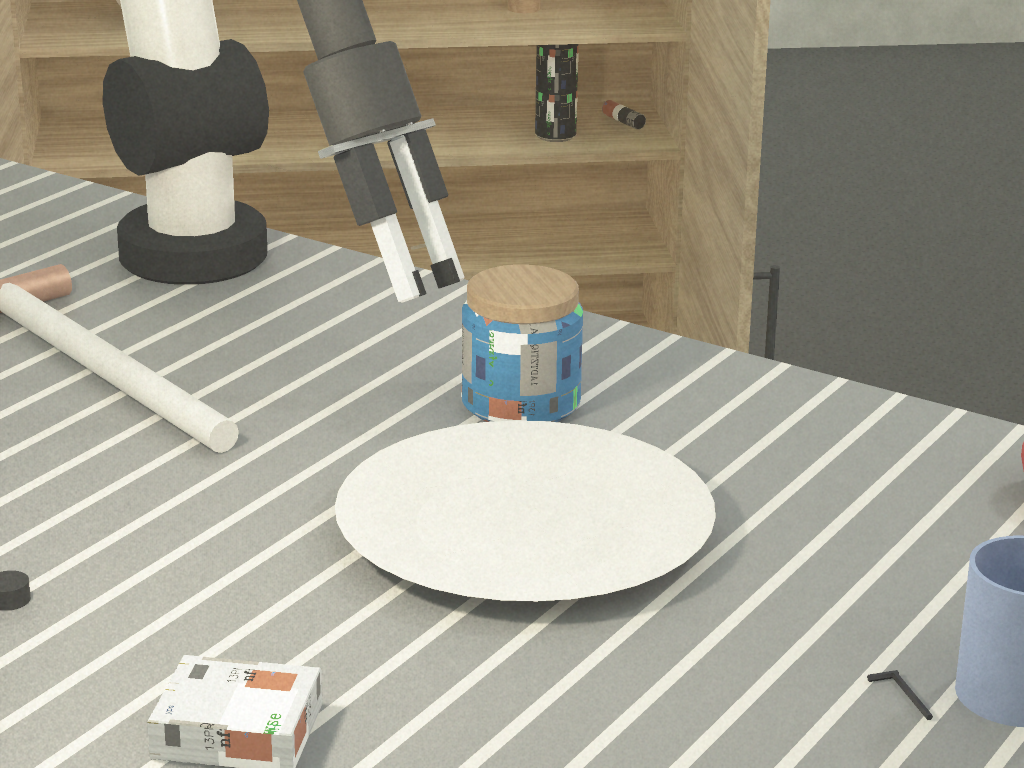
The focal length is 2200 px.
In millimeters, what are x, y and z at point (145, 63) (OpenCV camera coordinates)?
(-301, -263, 1808)

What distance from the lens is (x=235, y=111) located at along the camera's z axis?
6.010 ft

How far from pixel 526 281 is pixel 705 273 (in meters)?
1.042

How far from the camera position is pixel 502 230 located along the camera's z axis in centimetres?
293.8

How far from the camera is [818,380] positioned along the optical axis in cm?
170.2

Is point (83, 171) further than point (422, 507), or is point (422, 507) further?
point (83, 171)

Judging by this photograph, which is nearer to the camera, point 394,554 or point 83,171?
point 394,554

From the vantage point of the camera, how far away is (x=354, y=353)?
1738 millimetres

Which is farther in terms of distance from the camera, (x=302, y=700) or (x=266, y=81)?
(x=266, y=81)

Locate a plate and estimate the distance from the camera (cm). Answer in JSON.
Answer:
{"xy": [525, 510], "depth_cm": 149.7}

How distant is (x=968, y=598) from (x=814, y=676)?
108 mm

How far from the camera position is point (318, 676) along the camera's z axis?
1269 millimetres

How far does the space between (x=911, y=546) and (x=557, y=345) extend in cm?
29.9

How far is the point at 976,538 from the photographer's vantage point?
1.477m

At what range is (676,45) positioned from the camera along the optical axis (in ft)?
9.081

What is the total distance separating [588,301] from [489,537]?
1630mm

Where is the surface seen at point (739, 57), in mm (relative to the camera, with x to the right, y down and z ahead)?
(246, -353, 2381)

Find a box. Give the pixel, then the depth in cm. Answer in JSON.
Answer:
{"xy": [235, 713], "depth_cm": 123.0}

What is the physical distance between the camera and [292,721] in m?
1.224
